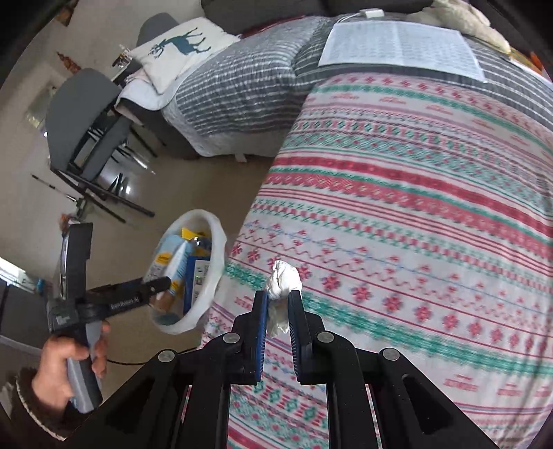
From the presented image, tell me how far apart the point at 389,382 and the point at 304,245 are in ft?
0.513

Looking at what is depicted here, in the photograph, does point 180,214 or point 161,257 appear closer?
point 161,257

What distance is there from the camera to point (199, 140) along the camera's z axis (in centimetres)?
68.1

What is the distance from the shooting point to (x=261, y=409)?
15.3 cm

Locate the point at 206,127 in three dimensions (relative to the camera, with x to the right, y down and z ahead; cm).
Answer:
(-23.4, -37.6, 59.8)

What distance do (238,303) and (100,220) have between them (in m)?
1.922

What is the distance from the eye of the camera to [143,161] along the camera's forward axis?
1331 millimetres

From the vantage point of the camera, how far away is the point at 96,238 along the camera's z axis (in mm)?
1287

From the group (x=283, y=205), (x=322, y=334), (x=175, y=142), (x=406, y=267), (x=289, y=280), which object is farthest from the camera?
(x=175, y=142)

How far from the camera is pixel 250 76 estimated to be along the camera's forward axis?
37.1cm

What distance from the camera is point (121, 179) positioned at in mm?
1433

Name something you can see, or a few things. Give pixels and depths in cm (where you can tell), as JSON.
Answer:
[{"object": "deer-print pillow", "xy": [179, 48]}, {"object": "grey striped quilt", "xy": [235, 90], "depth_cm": 41.5}, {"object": "carton", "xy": [176, 266], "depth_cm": 29.1}, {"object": "crumpled white tissue", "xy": [281, 279], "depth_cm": 12.6}, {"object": "patterned bed cover", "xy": [414, 224], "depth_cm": 16.4}]

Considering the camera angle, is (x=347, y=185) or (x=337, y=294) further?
(x=347, y=185)

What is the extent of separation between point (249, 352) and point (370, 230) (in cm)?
15.3

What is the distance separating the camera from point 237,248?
238mm

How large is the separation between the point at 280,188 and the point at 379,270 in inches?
5.60

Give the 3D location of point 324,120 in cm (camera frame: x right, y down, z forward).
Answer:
(6.3, -16.7, 25.3)

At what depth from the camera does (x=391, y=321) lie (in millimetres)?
146
